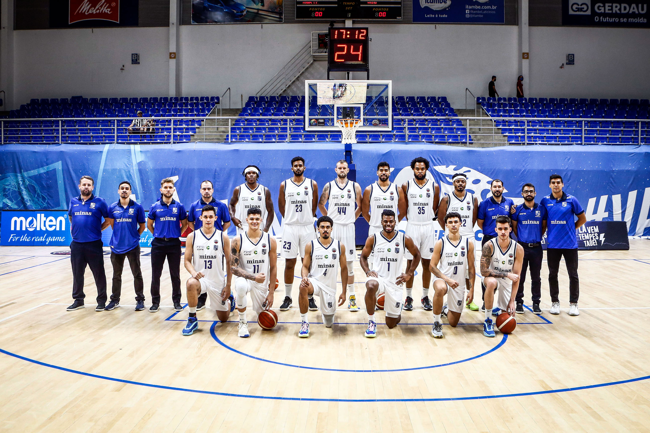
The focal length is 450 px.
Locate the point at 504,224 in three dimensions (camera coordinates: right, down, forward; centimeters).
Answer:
(237, 10, 593)

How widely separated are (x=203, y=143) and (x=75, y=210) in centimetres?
792

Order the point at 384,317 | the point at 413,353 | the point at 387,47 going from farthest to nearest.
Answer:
1. the point at 387,47
2. the point at 384,317
3. the point at 413,353

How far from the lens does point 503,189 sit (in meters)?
6.93

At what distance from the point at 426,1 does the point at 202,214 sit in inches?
748

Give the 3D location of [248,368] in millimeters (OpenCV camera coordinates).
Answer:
(-810, 1602, 4723)

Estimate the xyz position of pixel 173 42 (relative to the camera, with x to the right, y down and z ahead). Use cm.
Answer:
(-715, -821, 2114)

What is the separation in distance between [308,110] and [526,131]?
24.8 ft

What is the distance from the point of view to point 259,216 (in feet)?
18.9

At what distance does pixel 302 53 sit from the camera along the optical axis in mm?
21078

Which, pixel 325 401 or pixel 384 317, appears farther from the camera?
pixel 384 317

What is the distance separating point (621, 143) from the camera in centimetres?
1509

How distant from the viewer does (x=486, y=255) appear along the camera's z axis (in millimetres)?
6070

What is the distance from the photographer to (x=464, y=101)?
21062mm

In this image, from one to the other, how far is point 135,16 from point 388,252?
2098 centimetres

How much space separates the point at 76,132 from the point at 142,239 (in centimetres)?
804

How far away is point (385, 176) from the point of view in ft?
22.8

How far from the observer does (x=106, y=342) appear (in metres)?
5.44

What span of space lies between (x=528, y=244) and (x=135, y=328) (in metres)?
5.71

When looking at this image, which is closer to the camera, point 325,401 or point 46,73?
point 325,401

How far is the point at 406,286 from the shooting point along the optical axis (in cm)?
695

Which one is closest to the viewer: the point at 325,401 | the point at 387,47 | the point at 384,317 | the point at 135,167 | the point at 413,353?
the point at 325,401

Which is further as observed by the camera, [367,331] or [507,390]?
[367,331]
